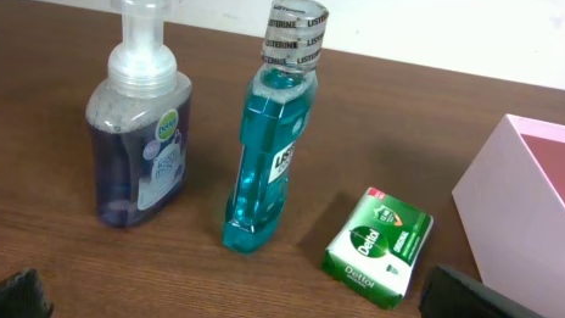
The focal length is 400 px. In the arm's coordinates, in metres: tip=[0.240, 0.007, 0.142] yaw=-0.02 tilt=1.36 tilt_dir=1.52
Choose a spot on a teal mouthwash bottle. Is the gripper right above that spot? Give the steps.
Teal mouthwash bottle: at (269, 123)
Spot straight below the gripper: below the picture
Offset right in the picture ≈ 0.022 m
Offset up in the picture ≈ 0.124 m
Picture right, in the arm's axes = (cos(yaw), sin(yaw)) = (cos(-0.02), sin(-0.02)) = (1.000, -0.020)
Picture up, in the arm's axes = (-sin(yaw), cos(yaw)) = (0.020, 1.000)
Move = offset right * picture right + offset up * picture up = 0.022 * (1.000, -0.020) + 0.124 * (0.020, 1.000) = (0.024, 0.124) m
Target = tip + move = (0.240, 0.007) + (0.024, 0.124) = (0.264, 0.131) m
Distance to move = sqrt(0.024^2 + 0.124^2) = 0.126 m
Lined up (within 0.02 m)? 0.126 >= 0.02, so no
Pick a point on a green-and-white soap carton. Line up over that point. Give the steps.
Green-and-white soap carton: at (379, 247)
Spot straight below the gripper: below the picture
Offset right in the picture ≈ 0.118 m
Offset up in the picture ≈ 0.121 m
Picture right, in the arm's axes = (cos(yaw), sin(yaw)) = (cos(-0.02), sin(-0.02)) = (1.000, -0.020)
Picture up, in the arm's axes = (-sin(yaw), cos(yaw)) = (0.020, 1.000)
Move = offset right * picture right + offset up * picture up = 0.118 * (1.000, -0.020) + 0.121 * (0.020, 1.000) = (0.120, 0.119) m
Target = tip + move = (0.240, 0.007) + (0.120, 0.119) = (0.360, 0.126) m
Distance to move = sqrt(0.120^2 + 0.119^2) = 0.169 m
Lined up before moving (within 0.02 m)? 0.169 >= 0.02, so no
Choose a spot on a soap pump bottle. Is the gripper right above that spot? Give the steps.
Soap pump bottle: at (140, 112)
Spot straight below the gripper: below the picture
Offset right in the picture ≈ -0.052 m
Offset up in the picture ≈ 0.146 m
Picture right, in the arm's axes = (cos(yaw), sin(yaw)) = (cos(-0.02), sin(-0.02)) = (1.000, -0.020)
Picture up, in the arm's axes = (-sin(yaw), cos(yaw)) = (0.020, 1.000)
Move = offset right * picture right + offset up * picture up = -0.052 * (1.000, -0.020) + 0.146 * (0.020, 1.000) = (-0.049, 0.147) m
Target = tip + move = (0.240, 0.007) + (-0.049, 0.147) = (0.191, 0.154) m
Distance to move = sqrt((-0.049)^2 + 0.147^2) = 0.155 m
Lined up (within 0.02 m)? 0.155 >= 0.02, so no
